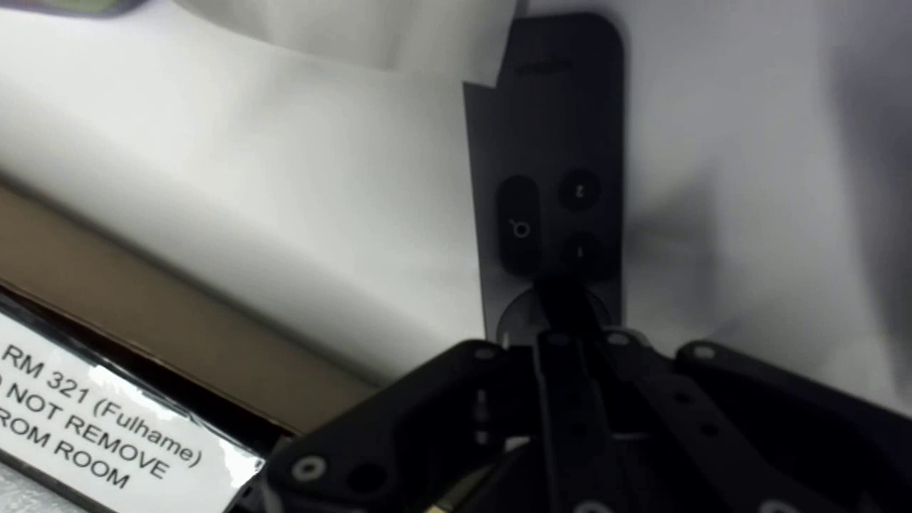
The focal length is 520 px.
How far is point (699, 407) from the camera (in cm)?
9.5
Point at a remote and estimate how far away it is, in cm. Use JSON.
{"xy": [548, 135], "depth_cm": 15.3}
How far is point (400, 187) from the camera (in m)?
0.16
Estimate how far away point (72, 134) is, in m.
0.15
